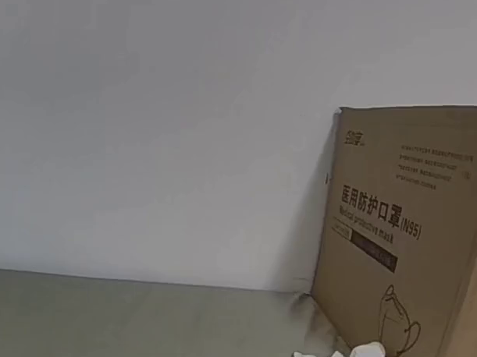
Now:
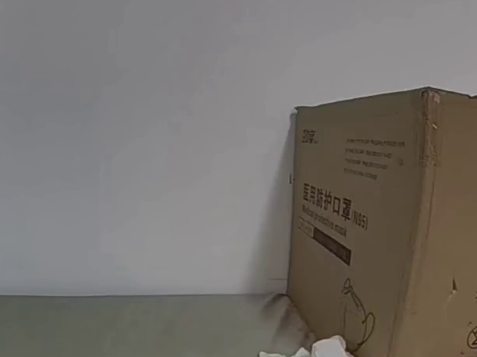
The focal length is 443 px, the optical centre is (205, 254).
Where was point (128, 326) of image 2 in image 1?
[155, 315]
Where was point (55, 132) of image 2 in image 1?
[92, 106]
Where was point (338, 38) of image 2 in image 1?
[387, 43]
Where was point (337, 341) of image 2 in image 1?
[377, 347]
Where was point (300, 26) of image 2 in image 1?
[351, 27]
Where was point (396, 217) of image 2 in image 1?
[455, 230]
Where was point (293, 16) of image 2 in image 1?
[346, 16]
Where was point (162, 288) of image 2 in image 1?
[186, 278]
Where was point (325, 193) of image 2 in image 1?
[369, 197]
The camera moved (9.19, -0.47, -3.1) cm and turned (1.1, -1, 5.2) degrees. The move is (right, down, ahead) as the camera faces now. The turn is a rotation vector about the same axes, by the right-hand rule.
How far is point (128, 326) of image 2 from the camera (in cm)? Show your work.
Match in image 1: (155, 315)
Lens distortion: small
With the camera's turn undone = (155, 315) rotated by (-1.1, 1, -5.2) degrees = (169, 328)
Disparity in x = 169 - 128 = 41 px
Pixels from centre = 169 - 205 = -36 px
Depth = (focal length * move right - pixels from centre * move ahead) / disparity = (443 * 9.19 - (-36) * (-3.1)) / 41 = (4071.17 - 111.6) / 41 = 3959.57 / 41 = 96.6 cm
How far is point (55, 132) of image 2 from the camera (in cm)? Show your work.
Match in image 1: (92, 106)
Lens distortion: too large to triangulate
Depth by eye ~ 105.1 cm
